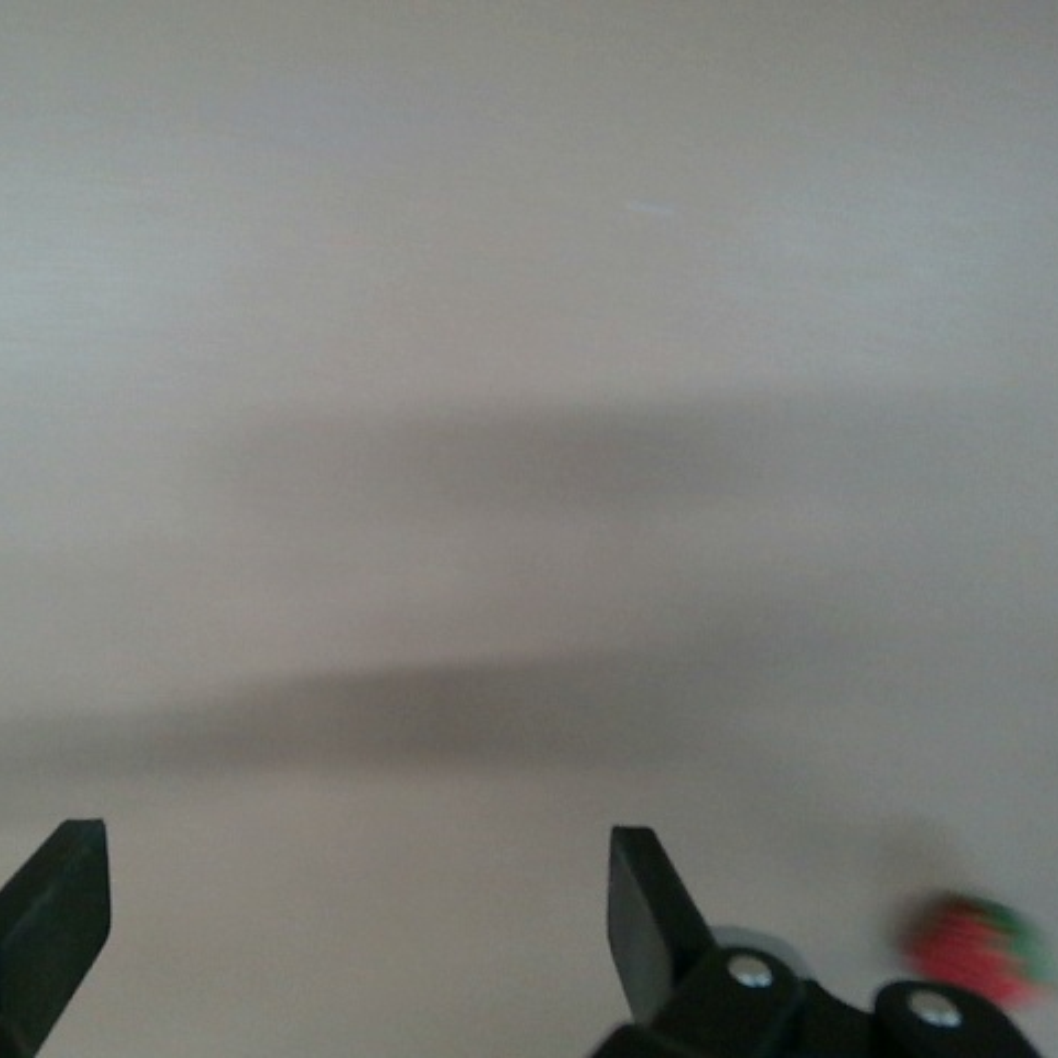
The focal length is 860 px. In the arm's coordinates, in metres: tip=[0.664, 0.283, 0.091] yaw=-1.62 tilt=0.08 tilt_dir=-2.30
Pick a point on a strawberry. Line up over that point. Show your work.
Strawberry: at (979, 948)
Going straight down, the gripper lands at: (365, 683)
Offset right in the image ≈ 0.195 m
Offset up in the image ≈ -0.092 m
Image right, in the arm's axes = (cos(yaw), sin(yaw)) = (cos(-1.62), sin(-1.62)) = (-0.049, -0.999)
Image up, in the arm's axes = (-sin(yaw), cos(yaw)) = (0.999, -0.049)
Move = offset right * image right + offset up * image up = 0.195 * (-0.049, -0.999) + (-0.092) * (0.999, -0.049) = (-0.101, -0.190) m
New position = tip + move = (0.664, 0.283) + (-0.101, -0.190) = (0.563, 0.093) m
Distance to move = sqrt((-0.101)^2 + (-0.190)^2) = 0.215 m
Lined up to begin with (within 0.02 m)? 0.215 >= 0.02, so no
